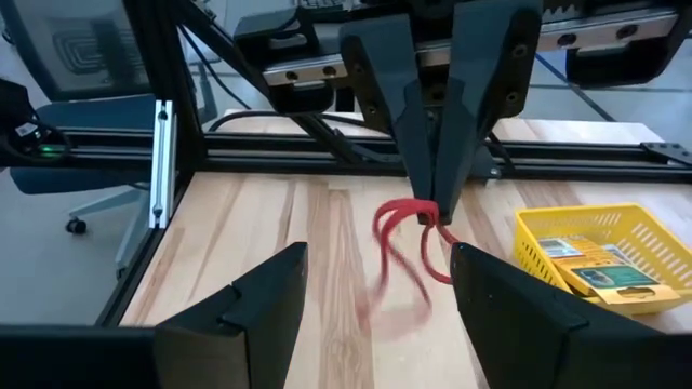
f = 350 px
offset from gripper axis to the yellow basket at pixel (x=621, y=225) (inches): right: 11.9, down: 4.6
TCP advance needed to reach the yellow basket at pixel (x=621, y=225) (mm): 266
